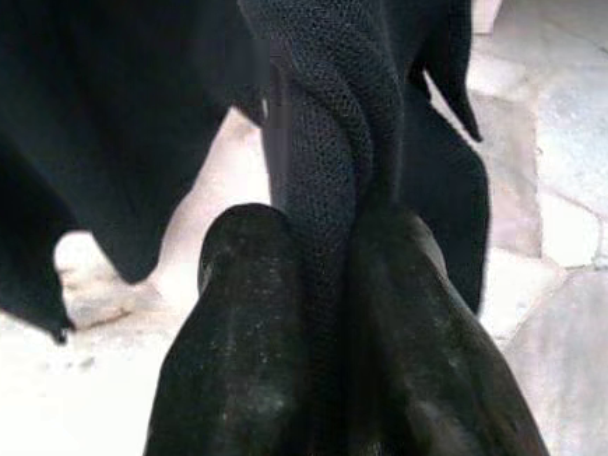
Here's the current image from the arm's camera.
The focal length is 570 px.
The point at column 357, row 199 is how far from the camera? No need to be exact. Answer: 8 centimeters
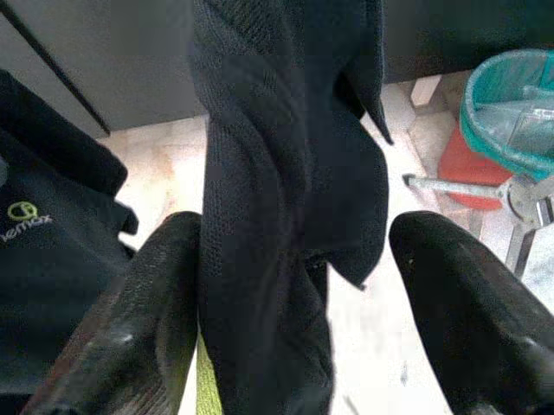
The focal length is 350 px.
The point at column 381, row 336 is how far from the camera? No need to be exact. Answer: 76 centimeters
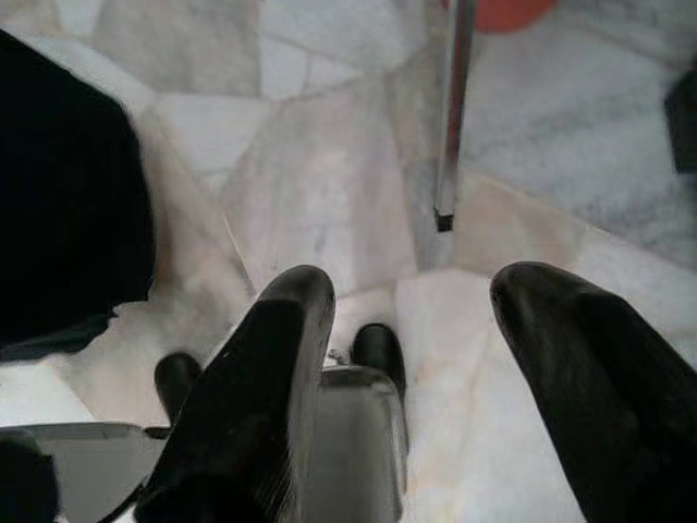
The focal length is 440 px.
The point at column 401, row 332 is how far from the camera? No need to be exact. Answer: 65 centimeters
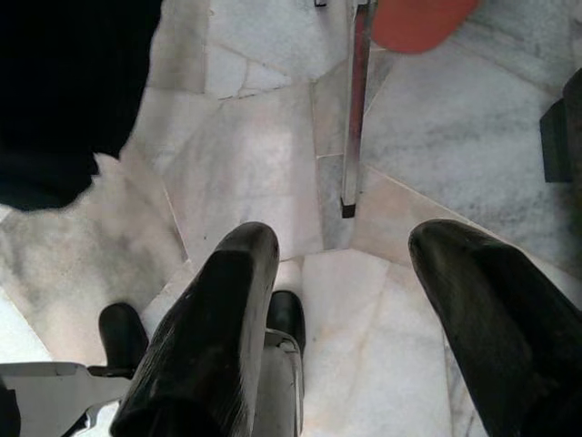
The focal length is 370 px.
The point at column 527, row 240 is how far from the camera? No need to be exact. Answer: 66 centimeters
